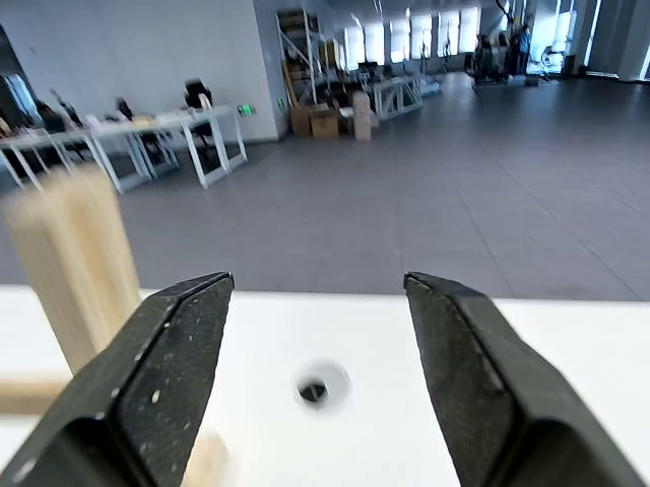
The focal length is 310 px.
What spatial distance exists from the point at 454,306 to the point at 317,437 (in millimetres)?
244

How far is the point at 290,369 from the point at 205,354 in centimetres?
26.4

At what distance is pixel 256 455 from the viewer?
261mm

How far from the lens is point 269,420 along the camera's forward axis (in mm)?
285

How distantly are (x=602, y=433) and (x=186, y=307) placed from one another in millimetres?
78

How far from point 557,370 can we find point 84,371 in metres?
0.08

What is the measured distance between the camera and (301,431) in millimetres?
272

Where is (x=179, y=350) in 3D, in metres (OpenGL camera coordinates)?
(-0.031, -0.019, -0.067)

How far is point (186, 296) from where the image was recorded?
0.241ft

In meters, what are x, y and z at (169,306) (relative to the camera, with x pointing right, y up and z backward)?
(-0.034, -0.010, -0.069)

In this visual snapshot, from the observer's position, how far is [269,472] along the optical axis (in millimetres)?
248

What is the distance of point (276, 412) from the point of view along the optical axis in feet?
0.95

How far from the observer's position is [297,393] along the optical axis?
30.4cm

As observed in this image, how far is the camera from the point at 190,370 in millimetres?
72

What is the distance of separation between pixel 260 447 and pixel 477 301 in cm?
26.2

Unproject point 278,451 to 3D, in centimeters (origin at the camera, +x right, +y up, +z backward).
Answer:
(-3.5, -15.9, -26.0)

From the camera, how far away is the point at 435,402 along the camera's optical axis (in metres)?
0.08

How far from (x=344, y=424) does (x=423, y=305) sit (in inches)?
8.91
